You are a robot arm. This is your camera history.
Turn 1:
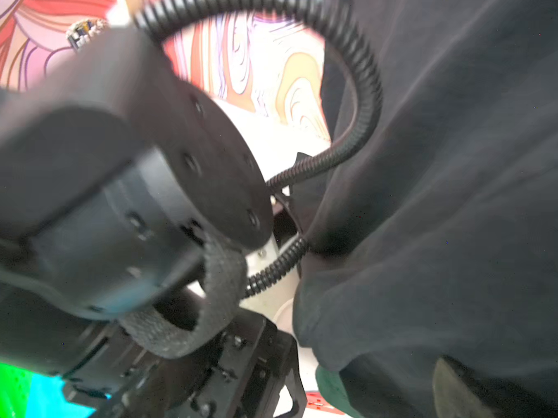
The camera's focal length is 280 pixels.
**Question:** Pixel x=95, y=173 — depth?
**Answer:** ~2.8 inches

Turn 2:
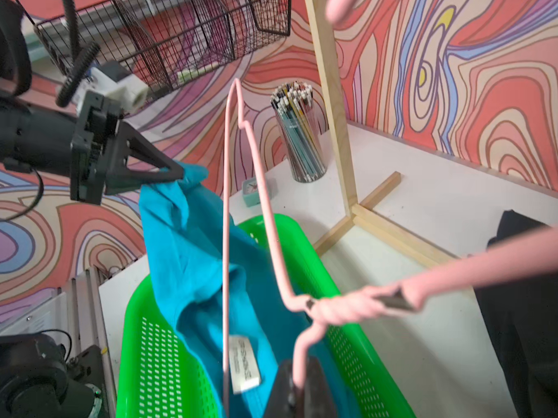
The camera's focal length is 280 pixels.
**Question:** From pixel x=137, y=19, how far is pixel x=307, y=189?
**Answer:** ~16.3 inches

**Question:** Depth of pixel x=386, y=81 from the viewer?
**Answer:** ~25.3 inches

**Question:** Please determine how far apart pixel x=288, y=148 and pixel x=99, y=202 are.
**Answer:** ~14.8 inches

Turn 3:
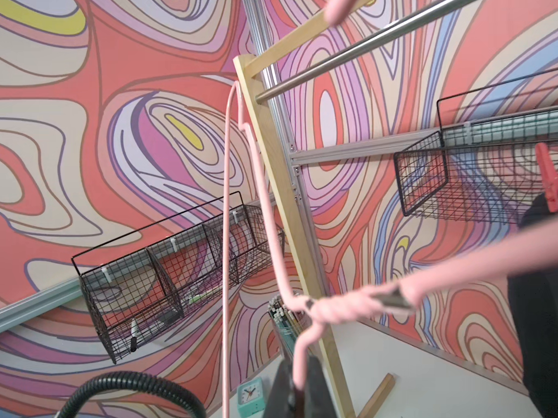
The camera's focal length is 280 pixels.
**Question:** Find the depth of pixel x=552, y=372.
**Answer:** ~9.7 inches

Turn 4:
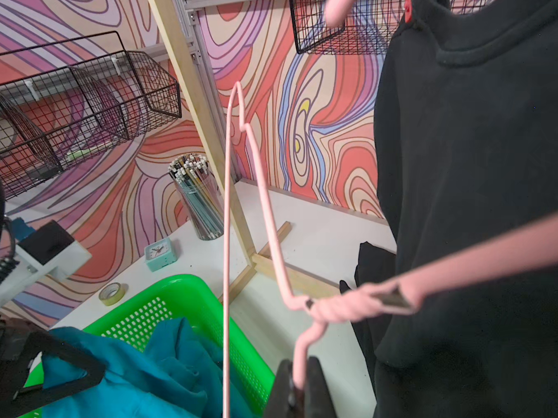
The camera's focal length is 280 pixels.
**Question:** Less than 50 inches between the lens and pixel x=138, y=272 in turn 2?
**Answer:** Yes

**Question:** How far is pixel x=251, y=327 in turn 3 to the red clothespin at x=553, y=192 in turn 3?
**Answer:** ~28.3 inches

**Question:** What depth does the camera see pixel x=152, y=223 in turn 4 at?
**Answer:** ~31.2 inches

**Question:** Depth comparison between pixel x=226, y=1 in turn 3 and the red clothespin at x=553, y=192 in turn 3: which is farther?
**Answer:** Pixel x=226, y=1 in turn 3

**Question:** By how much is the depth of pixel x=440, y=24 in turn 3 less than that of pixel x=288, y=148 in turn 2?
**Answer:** 6.8 inches

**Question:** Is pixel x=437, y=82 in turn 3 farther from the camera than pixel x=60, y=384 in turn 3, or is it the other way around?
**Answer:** Pixel x=60, y=384 in turn 3

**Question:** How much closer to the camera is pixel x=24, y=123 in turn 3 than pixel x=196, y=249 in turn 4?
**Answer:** 7.5 inches

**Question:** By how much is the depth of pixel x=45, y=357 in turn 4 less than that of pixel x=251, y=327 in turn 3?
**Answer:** 20.0 inches

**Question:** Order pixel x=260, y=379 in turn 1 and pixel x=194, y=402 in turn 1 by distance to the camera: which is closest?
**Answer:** Pixel x=194, y=402 in turn 1

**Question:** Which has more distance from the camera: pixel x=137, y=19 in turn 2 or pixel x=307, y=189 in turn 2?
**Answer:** Pixel x=307, y=189 in turn 2

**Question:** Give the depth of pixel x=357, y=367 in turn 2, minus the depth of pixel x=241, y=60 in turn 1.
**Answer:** -16.7 inches

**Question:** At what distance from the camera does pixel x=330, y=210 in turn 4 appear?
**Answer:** ~28.5 inches

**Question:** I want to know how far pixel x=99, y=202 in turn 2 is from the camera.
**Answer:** ~12.8 inches

